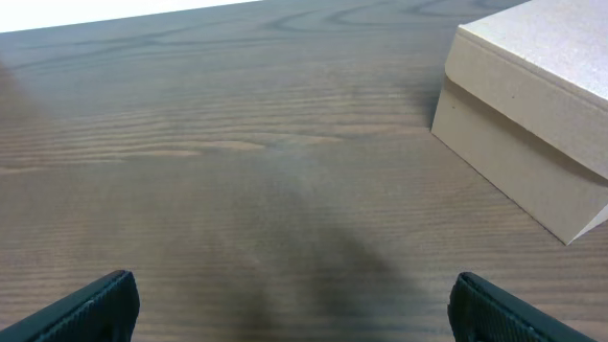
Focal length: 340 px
**How deep is the box near (x=529, y=116) relative to the fingertips, in the gripper's pointing direction, in centimetres? Digits only.**
13.1

**Report the horizontal and vertical correction that brings the gripper in line with the box near (x=529, y=116). Use centimetres. Digits only. Count right and up as positive.**
(14.8, 1.0)

